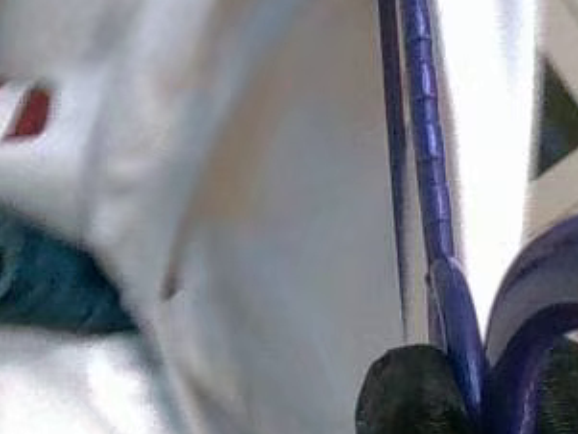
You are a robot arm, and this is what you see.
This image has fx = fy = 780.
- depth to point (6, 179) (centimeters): 27.1
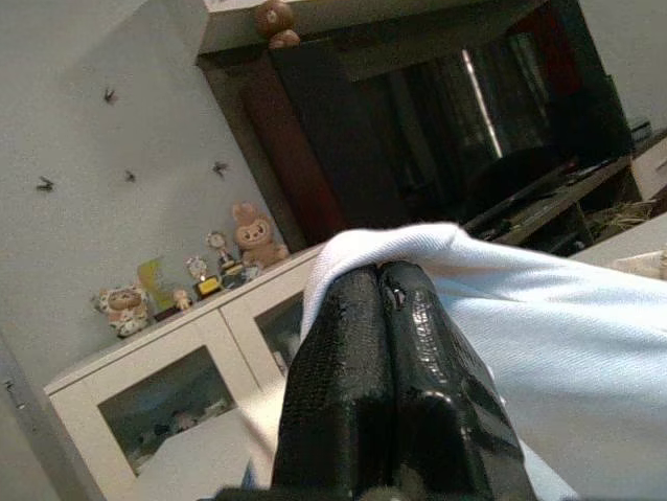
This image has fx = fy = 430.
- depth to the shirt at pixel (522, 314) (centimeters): 10.4
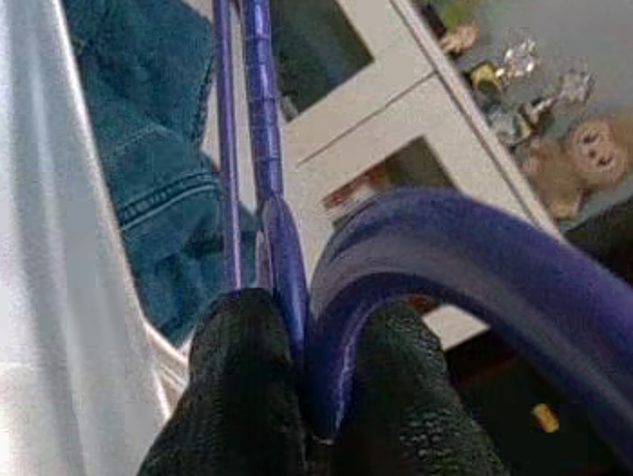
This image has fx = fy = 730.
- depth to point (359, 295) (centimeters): 6.4
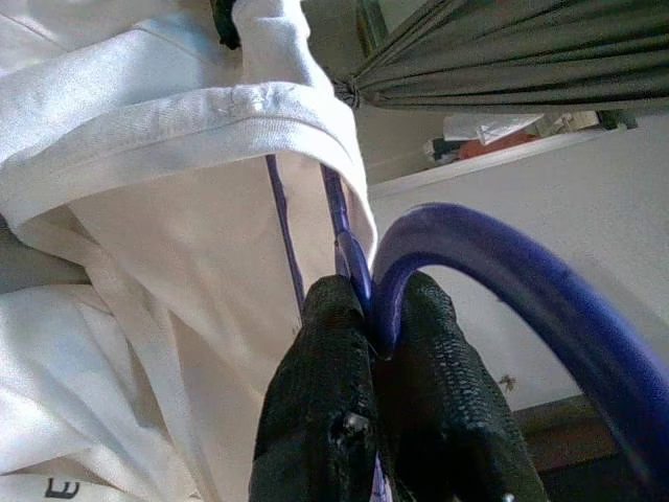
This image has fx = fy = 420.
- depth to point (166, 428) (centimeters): 21.9
